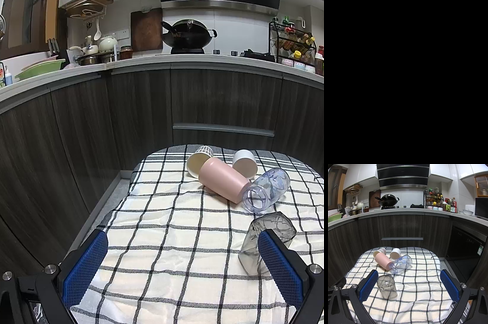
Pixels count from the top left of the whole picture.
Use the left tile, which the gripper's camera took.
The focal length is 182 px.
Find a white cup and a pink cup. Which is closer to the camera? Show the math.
White cup: at (245, 163), depth ≈ 44.6 cm
Pink cup: at (222, 179), depth ≈ 39.0 cm
Compare the depths: 39.0 < 44.6
Closer to the camera: pink cup
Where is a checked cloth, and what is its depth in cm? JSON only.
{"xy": [172, 244], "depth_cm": 31.2}
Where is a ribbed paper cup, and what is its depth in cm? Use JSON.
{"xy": [199, 159], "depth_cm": 45.8}
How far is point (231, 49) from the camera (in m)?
1.13
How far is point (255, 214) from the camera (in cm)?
37.0
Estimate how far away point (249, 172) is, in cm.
45.5
